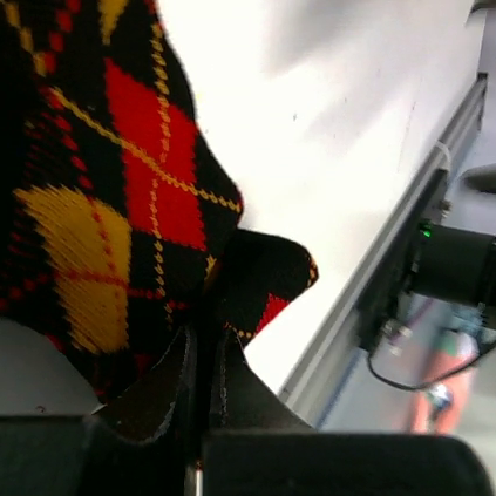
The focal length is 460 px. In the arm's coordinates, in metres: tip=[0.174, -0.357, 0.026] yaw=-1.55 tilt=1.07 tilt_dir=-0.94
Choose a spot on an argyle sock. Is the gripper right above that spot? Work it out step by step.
Argyle sock: pixel (121, 174)
Going straight down, the gripper lands at: (169, 322)
Gap right in the picture ~ -0.029 m
Gap up in the picture ~ 0.055 m
Picture right, in the arm's axes = (cos(yaw), sin(yaw)) = (cos(-1.55), sin(-1.55)) = (0.021, -1.000)
Picture up, in the arm's axes = (-sin(yaw), cos(yaw)) = (1.000, 0.021)
Move = gap right * picture right + gap up * picture up = -0.029 * (0.021, -1.000) + 0.055 * (1.000, 0.021) = (0.054, 0.030) m
Target = tip + move = (0.174, -0.357) + (0.054, 0.030) = (0.228, -0.327) m
Distance to move = sqrt(0.054**2 + 0.030**2) = 0.062 m
Lined up (within 0.02 m)? 0.062 >= 0.02, so no
